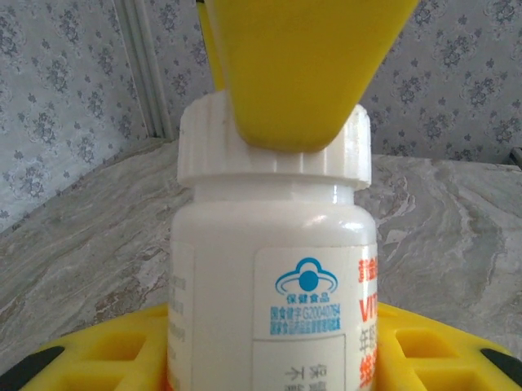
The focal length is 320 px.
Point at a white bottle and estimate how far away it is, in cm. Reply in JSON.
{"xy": [272, 300], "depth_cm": 5.2}
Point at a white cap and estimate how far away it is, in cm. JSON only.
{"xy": [213, 148], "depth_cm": 5.8}
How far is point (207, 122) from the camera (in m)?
0.059
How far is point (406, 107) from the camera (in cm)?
59.4
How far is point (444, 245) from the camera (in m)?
0.376
